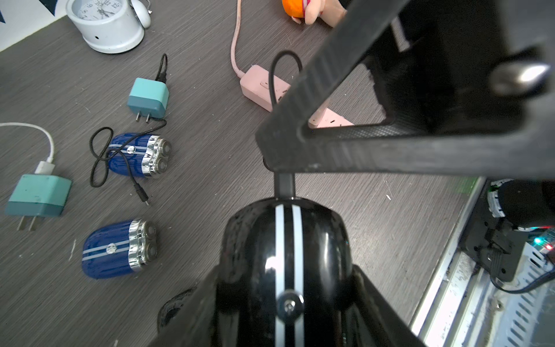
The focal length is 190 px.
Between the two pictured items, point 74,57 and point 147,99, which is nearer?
point 147,99

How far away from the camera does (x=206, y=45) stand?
13.79 inches

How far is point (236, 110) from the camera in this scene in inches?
12.39

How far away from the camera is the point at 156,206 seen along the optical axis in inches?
10.30

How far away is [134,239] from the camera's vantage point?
218 millimetres

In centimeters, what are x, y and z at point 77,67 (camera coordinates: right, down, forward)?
(-33.6, -15.2, 31.7)

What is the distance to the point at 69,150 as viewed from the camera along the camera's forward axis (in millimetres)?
276

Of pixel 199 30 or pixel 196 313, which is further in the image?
pixel 199 30

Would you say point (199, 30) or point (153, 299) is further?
point (199, 30)

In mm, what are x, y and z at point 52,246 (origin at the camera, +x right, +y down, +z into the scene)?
(-283, 91, 238)

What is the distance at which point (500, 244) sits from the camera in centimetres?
26.1

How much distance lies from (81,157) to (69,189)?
0.144 ft

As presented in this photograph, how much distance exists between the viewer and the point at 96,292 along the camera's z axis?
0.747 feet

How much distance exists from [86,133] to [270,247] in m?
0.367

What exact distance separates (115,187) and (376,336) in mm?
330

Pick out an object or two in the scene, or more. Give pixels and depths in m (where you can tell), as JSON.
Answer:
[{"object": "table", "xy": [396, 228], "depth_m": 0.277}, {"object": "alarm clock", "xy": [107, 23], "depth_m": 0.292}, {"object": "black electric shaver", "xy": [284, 236], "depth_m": 0.067}, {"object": "pink power strip", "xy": [264, 84]}, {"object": "black plug", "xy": [283, 184]}]

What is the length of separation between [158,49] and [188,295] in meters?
0.369

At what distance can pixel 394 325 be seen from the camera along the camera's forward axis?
6.2 cm
